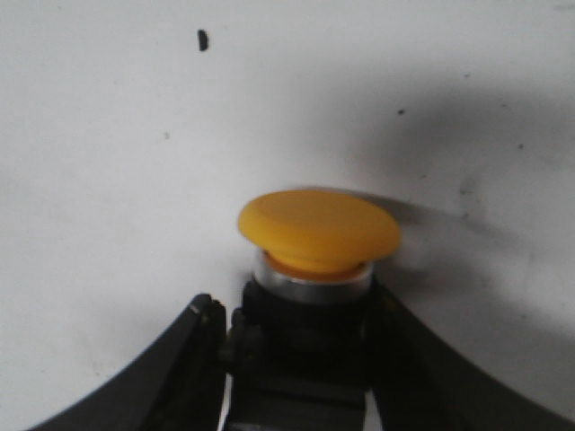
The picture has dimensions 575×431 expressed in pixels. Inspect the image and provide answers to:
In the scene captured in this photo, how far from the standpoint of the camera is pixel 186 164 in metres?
0.14

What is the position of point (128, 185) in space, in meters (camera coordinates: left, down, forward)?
(0.051, -0.006, 0.145)

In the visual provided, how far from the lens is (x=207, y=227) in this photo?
0.14 meters

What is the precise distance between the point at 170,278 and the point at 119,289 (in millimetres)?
19

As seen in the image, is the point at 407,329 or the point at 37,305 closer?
the point at 407,329

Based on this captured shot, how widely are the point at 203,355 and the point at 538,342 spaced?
3.85 inches

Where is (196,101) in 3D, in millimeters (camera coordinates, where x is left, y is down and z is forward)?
(27, -32, 136)

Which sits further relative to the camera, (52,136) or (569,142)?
(52,136)

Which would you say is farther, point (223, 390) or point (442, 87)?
point (442, 87)

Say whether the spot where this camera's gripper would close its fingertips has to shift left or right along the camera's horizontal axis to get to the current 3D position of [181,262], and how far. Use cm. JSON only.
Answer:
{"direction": "left", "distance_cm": 3.7}

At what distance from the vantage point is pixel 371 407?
6.9cm

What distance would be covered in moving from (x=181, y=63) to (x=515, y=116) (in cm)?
9.6

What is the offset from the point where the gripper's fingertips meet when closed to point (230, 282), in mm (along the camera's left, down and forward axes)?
(20, -7, 26)

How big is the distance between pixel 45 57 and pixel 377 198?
0.12 m

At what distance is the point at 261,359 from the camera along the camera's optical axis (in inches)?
3.87

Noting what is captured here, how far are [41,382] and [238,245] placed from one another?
0.307 feet

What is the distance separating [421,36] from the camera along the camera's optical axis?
121 millimetres

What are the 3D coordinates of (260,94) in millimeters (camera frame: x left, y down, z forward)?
(7, -33, 132)

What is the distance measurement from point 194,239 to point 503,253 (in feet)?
0.30

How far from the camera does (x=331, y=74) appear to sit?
127 mm

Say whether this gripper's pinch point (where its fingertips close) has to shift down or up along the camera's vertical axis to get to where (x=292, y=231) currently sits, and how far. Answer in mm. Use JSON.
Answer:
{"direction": "up", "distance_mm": 26}

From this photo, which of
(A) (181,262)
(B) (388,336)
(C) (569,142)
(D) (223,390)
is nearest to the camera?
(D) (223,390)

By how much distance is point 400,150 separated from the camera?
0.13 meters

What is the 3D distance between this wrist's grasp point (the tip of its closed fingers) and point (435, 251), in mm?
46

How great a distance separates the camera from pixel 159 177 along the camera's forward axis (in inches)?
5.61

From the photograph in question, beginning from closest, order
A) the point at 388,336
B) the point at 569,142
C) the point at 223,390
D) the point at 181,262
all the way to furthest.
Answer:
the point at 223,390
the point at 388,336
the point at 569,142
the point at 181,262

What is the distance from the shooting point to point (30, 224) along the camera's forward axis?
0.15 m
